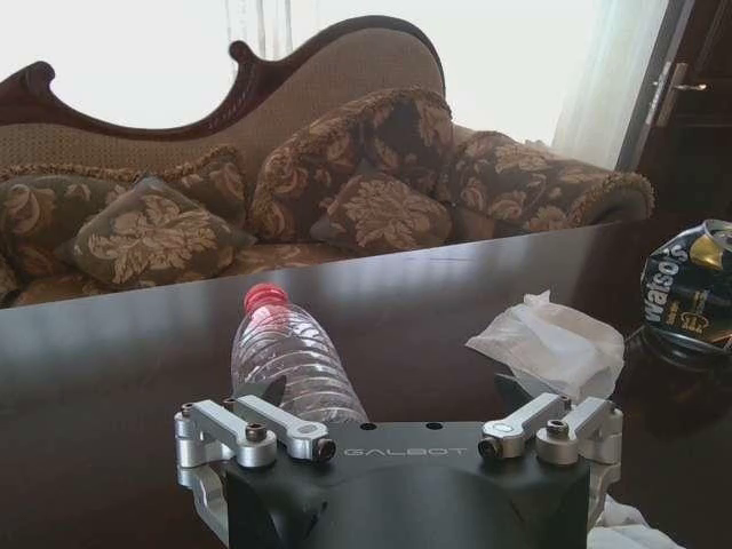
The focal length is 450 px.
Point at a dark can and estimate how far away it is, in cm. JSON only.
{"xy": [687, 273], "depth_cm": 34.9}
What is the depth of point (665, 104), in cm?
172.6
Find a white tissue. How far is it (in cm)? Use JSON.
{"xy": [555, 348], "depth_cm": 31.9}
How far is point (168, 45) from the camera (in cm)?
177.6
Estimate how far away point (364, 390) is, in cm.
30.8
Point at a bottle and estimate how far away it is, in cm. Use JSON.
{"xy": [280, 340], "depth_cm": 24.8}
